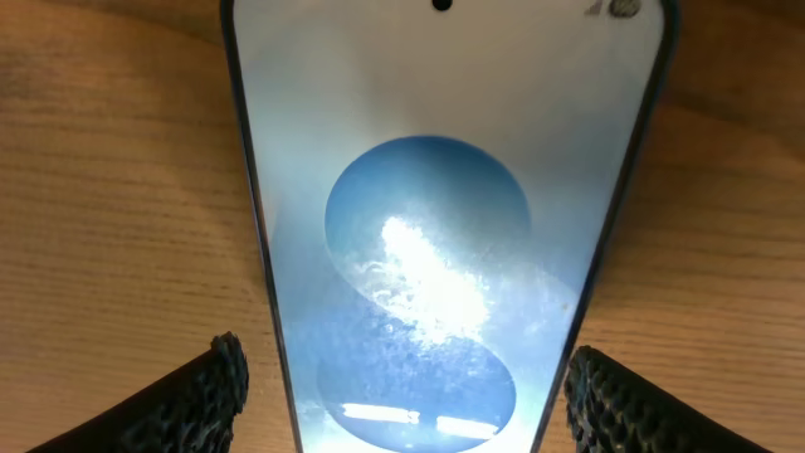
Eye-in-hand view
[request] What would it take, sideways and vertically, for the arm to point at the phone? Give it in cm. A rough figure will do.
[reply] right: 1 cm / up: 6 cm
